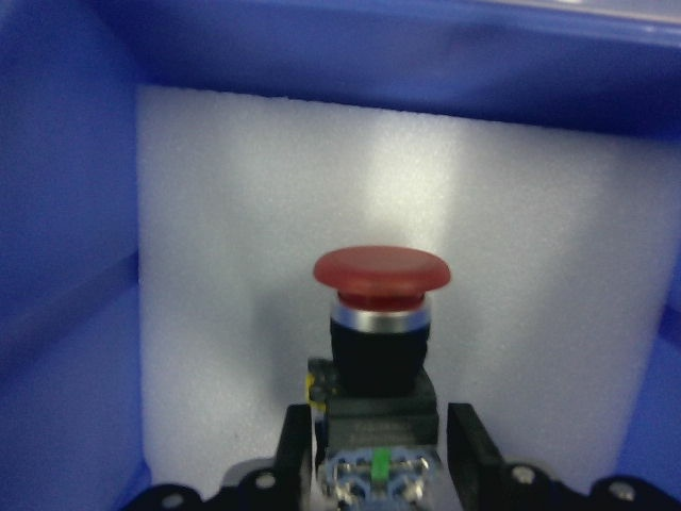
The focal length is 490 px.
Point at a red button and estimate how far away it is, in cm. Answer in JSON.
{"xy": [381, 279], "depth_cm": 13.1}
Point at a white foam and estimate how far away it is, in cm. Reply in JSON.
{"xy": [551, 223], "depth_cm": 16.1}
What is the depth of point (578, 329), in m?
0.170
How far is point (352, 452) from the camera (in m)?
0.130
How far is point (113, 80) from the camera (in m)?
0.131
